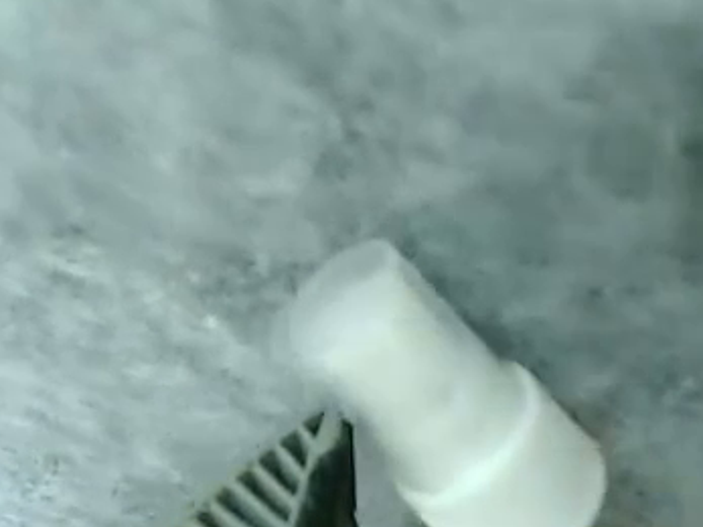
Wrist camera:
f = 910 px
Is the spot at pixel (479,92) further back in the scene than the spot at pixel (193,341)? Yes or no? No.
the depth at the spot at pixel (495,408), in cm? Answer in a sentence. The spot at pixel (495,408) sits about 11.0 centimeters away.
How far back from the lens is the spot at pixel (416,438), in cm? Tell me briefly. Looks like 10.9 centimeters.
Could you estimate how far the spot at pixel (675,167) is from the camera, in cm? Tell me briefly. 9.3 centimeters or so.
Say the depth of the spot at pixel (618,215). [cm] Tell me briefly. 10.0 centimeters from the camera.
